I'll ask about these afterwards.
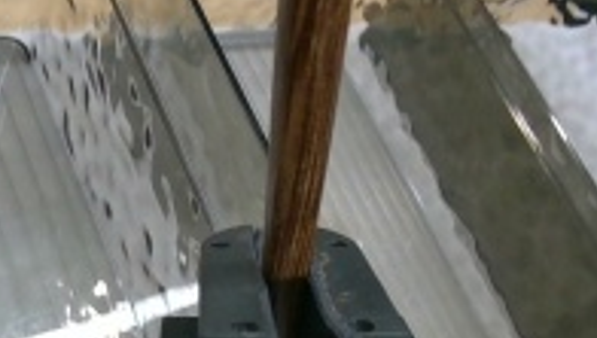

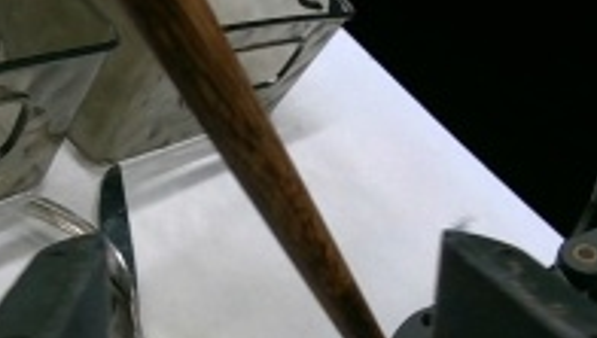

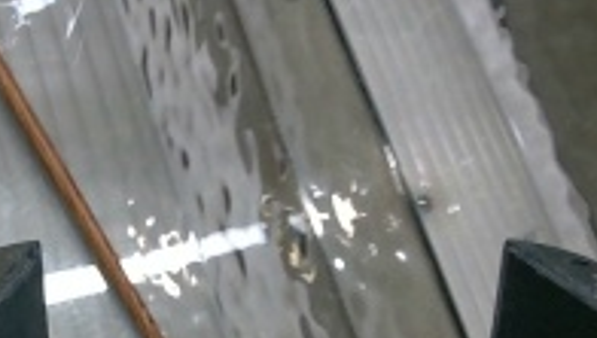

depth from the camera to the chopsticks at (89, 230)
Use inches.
8.6

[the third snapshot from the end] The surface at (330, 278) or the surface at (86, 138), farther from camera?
surface at (86, 138)

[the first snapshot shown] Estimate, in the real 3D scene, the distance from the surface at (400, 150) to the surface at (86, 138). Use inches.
7.5

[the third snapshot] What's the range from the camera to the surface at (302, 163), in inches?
9.1

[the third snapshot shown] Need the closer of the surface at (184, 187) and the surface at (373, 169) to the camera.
surface at (373, 169)

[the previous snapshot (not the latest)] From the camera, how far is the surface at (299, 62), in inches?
14.1

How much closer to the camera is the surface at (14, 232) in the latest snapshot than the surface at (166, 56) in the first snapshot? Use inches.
2.1

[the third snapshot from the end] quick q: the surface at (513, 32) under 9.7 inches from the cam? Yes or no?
No

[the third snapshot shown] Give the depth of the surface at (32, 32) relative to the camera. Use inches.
9.6

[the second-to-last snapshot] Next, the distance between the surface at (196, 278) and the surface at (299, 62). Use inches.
5.4

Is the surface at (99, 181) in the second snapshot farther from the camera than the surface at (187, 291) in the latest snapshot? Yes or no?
Yes

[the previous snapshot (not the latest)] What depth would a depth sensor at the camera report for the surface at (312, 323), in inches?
11.8

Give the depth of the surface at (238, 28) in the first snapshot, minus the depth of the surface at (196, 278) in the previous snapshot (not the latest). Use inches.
3.5

